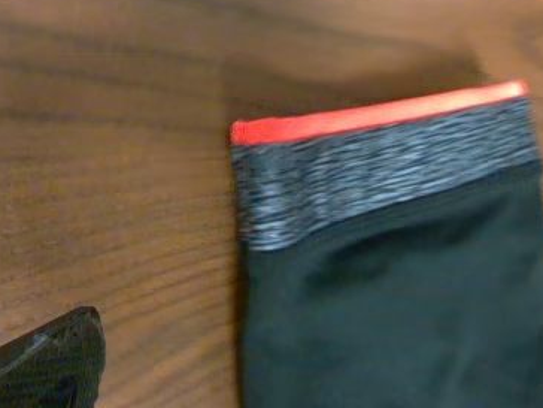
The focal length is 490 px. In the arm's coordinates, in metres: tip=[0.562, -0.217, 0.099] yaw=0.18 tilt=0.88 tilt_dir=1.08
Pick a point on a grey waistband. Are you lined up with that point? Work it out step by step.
Grey waistband: pixel (316, 181)
Where the gripper would land, going straight down: (168, 316)
Offset right in the image ≈ 0.045 m
Offset up in the image ≈ 0.052 m
Image right, in the arm's axes = (cos(yaw), sin(yaw)) = (cos(0.18), sin(0.18)) = (0.984, 0.179)
Image up, in the arm's axes = (-sin(yaw), cos(yaw)) = (-0.179, 0.984)
Move = offset right · image right + offset up · image up = 0.045 · (0.984, 0.179) + 0.052 · (-0.179, 0.984) = (0.035, 0.059) m
New position = tip + move = (0.562, -0.217) + (0.035, 0.059) = (0.597, -0.158) m
Length of the move = √(0.035² + 0.059²) = 0.069 m
Lined up (within 0.02 m)? 0.069 ≥ 0.02, so no
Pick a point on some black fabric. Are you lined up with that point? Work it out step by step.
Black fabric: pixel (412, 322)
Where the gripper would land, going straight down: (168, 316)
Offset right in the image ≈ 0.100 m
Offset up in the image ≈ -0.004 m
Image right, in the arm's axes = (cos(yaw), sin(yaw)) = (cos(0.18), sin(0.18)) = (0.984, 0.179)
Image up, in the arm's axes = (-sin(yaw), cos(yaw)) = (-0.179, 0.984)
Move = offset right · image right + offset up · image up = 0.100 · (0.984, 0.179) + (-0.004) · (-0.179, 0.984) = (0.099, 0.014) m
New position = tip + move = (0.562, -0.217) + (0.099, 0.014) = (0.661, -0.203) m
Length of the move = √(0.099² + 0.014²) = 0.100 m
Lined up (within 0.02 m)? 0.100 ≥ 0.02, so no
